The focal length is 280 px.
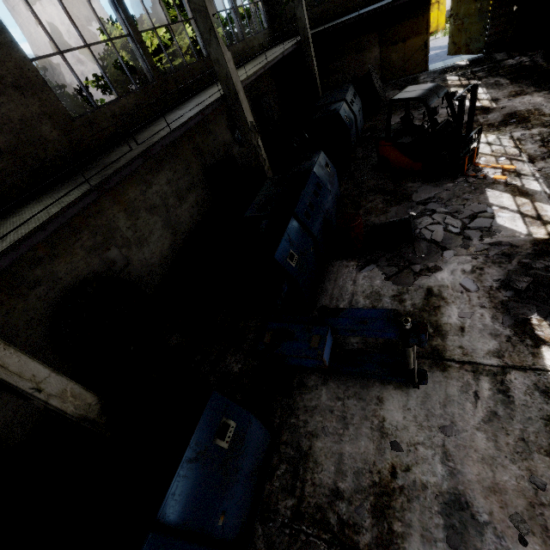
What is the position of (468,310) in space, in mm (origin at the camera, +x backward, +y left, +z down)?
(-5363, -3779, 696)

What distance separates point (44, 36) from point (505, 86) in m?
105

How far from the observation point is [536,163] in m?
7.77

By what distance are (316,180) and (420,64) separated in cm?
1601

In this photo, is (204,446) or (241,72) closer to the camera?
(204,446)

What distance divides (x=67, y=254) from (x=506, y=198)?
37.4ft

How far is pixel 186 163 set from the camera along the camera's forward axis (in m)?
10.8

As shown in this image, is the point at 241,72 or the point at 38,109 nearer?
the point at 38,109

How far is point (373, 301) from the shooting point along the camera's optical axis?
6234mm

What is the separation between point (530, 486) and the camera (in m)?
3.47

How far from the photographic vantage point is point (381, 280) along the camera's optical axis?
657cm

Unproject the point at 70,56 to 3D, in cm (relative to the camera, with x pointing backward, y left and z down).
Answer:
(-7262, 5390, -5776)

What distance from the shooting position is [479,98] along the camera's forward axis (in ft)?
39.3

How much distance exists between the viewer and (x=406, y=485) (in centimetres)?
385

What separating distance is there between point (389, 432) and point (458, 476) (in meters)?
0.95

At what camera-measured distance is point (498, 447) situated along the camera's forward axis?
3.83 metres

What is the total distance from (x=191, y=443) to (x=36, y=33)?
111 m

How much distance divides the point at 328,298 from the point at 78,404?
17.2 feet

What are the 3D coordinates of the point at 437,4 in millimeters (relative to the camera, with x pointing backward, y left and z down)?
(-24266, -14370, -23849)

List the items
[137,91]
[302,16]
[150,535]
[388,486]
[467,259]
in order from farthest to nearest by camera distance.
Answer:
1. [302,16]
2. [137,91]
3. [467,259]
4. [388,486]
5. [150,535]

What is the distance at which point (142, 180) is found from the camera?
895 cm

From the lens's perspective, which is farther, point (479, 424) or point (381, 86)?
point (381, 86)

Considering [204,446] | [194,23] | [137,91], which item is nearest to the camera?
[204,446]
